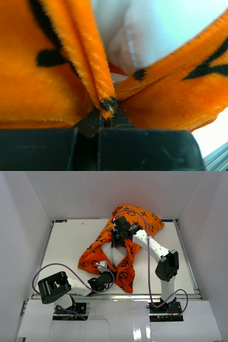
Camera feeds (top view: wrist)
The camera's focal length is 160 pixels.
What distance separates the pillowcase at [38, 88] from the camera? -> Around 12.5 cm.
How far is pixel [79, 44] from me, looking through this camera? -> About 10.6 cm from the camera.
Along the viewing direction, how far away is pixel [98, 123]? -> Estimated at 8.8 cm.
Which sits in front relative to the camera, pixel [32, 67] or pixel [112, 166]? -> Pixel [112, 166] is closer.
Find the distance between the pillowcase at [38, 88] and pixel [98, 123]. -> I'd say 6.7 cm.
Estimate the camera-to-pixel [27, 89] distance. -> That's 12.4 cm.
